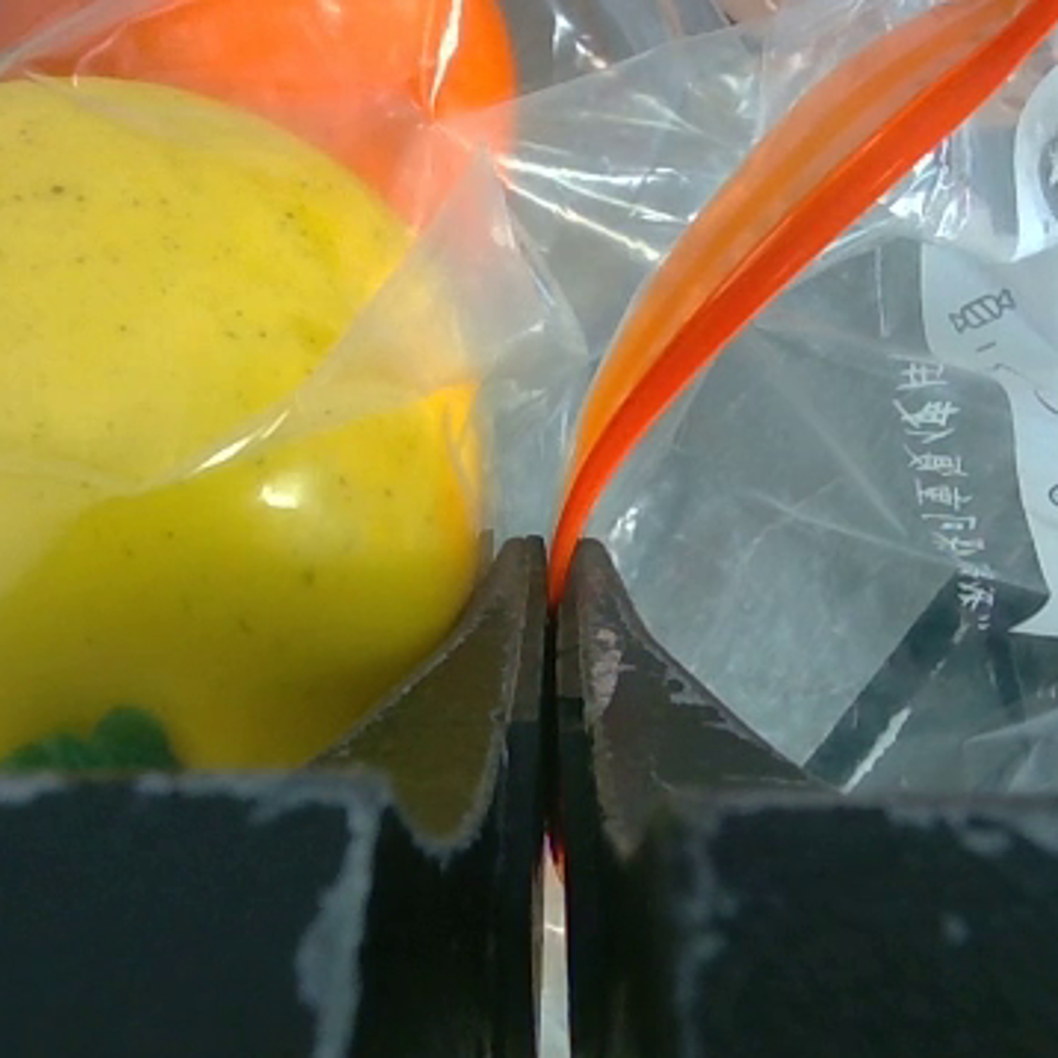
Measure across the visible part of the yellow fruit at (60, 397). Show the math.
Physical size ~ 6.4 cm
Opposite edges: (53, 83), (68, 727)
Size in the image = sqrt((68 - 53)**2 + (727 - 83)**2) = 644 px
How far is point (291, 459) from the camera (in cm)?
11.0
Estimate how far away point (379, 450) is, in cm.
11.7
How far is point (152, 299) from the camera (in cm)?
10.8
